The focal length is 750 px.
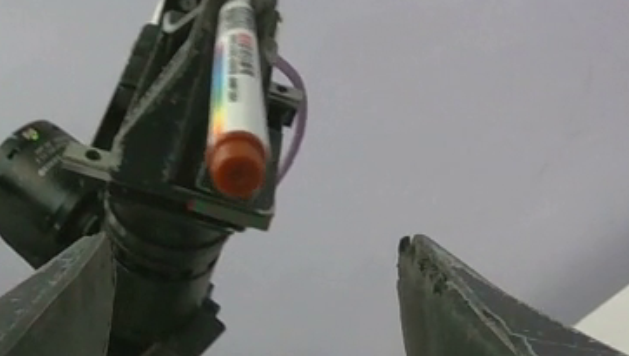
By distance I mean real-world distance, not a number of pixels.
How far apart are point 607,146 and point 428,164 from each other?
0.204 metres

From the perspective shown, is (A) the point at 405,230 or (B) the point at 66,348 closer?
(B) the point at 66,348

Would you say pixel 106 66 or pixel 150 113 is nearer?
pixel 150 113

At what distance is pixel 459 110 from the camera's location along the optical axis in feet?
2.712

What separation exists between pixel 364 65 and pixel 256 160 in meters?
0.685

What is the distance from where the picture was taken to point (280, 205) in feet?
2.648

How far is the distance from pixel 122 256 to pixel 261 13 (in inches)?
5.75

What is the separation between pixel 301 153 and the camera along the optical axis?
807mm

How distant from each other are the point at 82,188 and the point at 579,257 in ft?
2.164

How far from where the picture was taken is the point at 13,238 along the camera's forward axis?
1.185ft

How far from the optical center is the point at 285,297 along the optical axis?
81.6 centimetres

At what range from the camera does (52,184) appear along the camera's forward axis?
350 mm

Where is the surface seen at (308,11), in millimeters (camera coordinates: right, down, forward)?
(-8, -176, 792)

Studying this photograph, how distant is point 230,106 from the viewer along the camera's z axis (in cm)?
14.5

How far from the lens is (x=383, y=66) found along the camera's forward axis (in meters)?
0.809

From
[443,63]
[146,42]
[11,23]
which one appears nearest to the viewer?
[146,42]

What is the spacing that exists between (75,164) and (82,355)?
16.2 centimetres

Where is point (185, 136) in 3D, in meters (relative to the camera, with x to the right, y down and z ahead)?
(-0.044, -0.014, 0.248)

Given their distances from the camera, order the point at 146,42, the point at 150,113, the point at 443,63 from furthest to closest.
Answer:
the point at 443,63, the point at 146,42, the point at 150,113

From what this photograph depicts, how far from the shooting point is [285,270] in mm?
813

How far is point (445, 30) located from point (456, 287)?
0.735m

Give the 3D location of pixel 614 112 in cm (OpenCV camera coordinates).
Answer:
(33.0, -7.4, 85.3)

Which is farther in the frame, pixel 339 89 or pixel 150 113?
pixel 339 89
